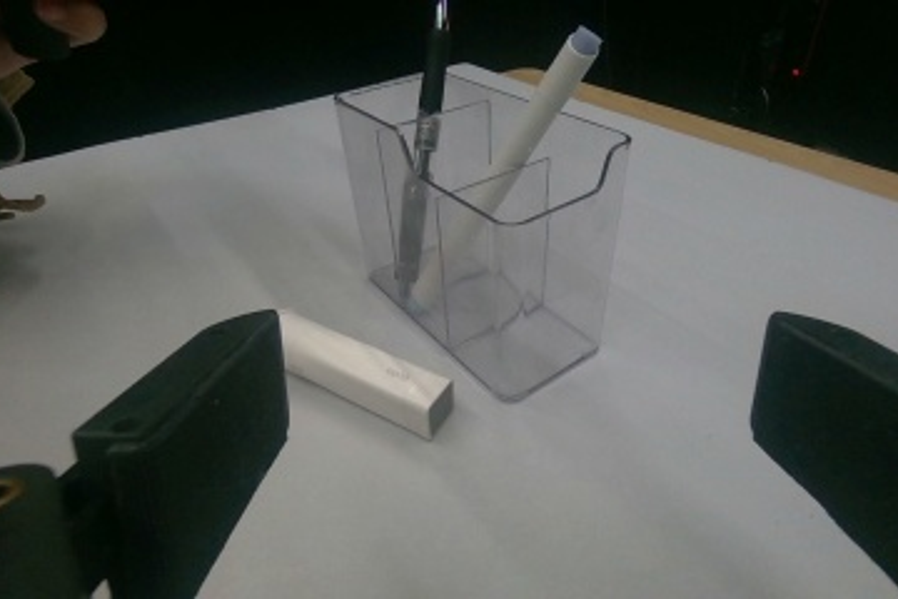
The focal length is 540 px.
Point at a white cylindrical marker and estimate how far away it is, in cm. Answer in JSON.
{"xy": [574, 58], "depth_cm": 19.9}
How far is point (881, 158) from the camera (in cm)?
154.2
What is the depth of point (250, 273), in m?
0.32
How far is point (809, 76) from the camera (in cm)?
171.9
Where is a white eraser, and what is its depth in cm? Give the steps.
Location: (365, 375)
Endpoints: (347, 397), (371, 348)
Apparent size = √((371 - 347)² + (397 - 348)²) = 55 px
Actual size ≈ 2.3 cm
Depth = focal length · actual size / apparent size = 540 · 2.3 / 55 = 22.6 cm
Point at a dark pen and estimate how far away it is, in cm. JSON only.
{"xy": [430, 93], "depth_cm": 26.6}
